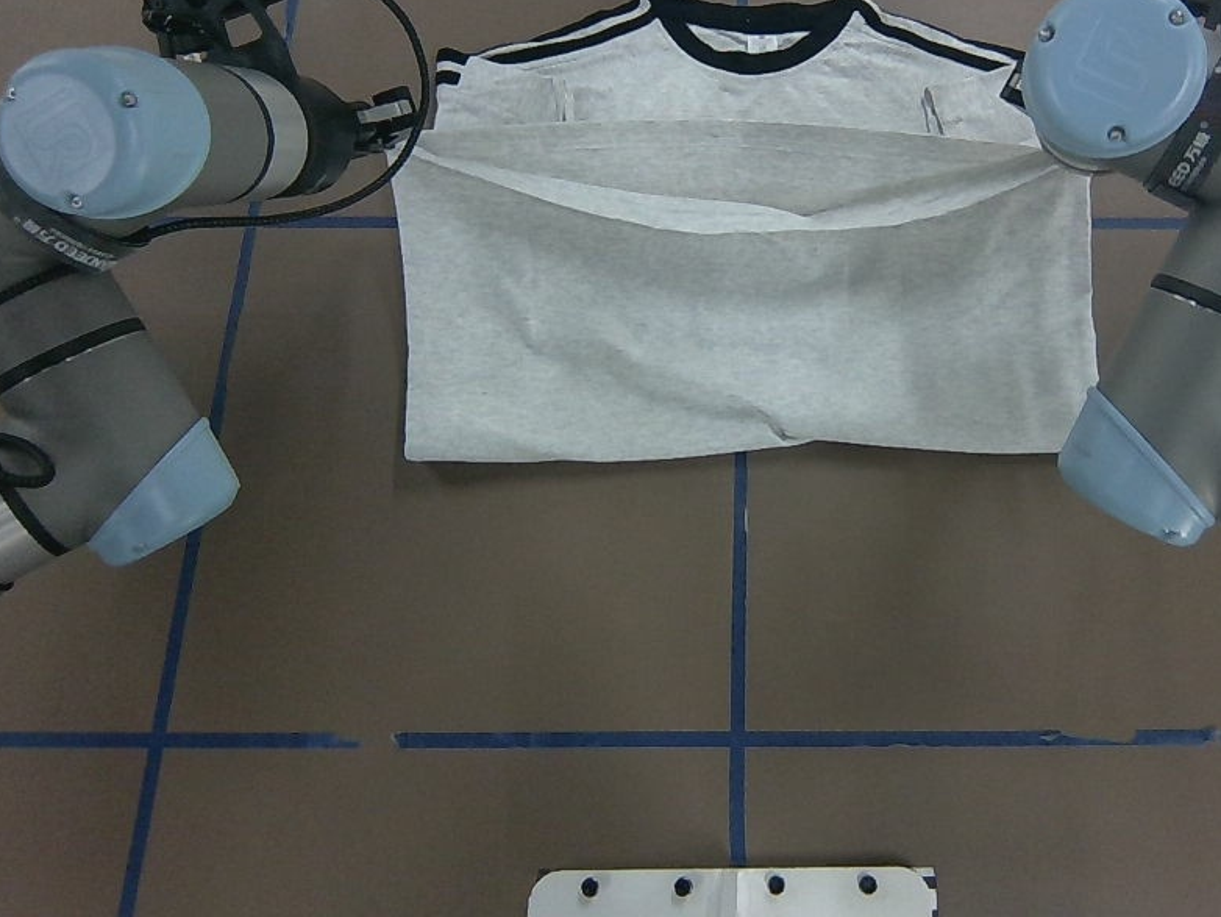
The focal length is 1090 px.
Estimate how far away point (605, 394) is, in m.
0.841
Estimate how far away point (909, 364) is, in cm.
84.6
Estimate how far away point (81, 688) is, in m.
0.763
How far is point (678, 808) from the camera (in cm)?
74.0
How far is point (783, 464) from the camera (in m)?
0.827
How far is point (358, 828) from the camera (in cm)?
73.4
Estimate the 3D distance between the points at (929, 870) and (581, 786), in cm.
24.0
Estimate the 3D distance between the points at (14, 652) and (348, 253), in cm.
36.8
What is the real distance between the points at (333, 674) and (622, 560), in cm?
21.4
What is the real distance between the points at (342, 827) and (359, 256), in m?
0.429
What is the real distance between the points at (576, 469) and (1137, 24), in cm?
52.1
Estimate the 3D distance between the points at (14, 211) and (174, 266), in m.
0.391
